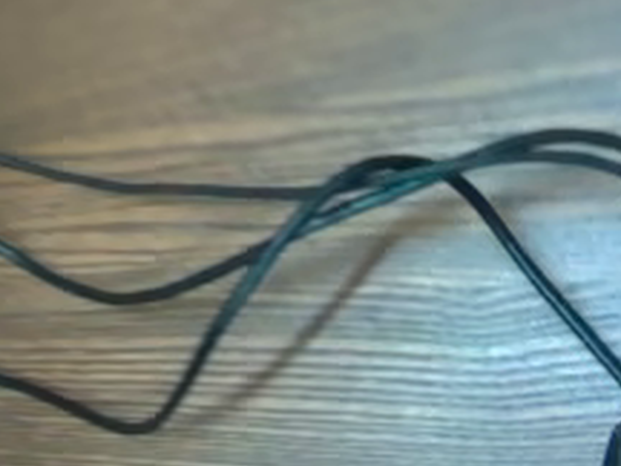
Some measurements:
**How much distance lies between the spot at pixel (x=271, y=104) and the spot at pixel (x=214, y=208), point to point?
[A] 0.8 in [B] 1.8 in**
B

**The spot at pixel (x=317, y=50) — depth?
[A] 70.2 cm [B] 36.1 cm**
B

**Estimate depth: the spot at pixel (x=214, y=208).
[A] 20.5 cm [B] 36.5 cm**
B

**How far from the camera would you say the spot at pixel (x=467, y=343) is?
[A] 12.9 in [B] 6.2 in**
A

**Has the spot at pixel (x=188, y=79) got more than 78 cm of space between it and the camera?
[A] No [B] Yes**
A

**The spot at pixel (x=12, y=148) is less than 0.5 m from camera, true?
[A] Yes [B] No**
A

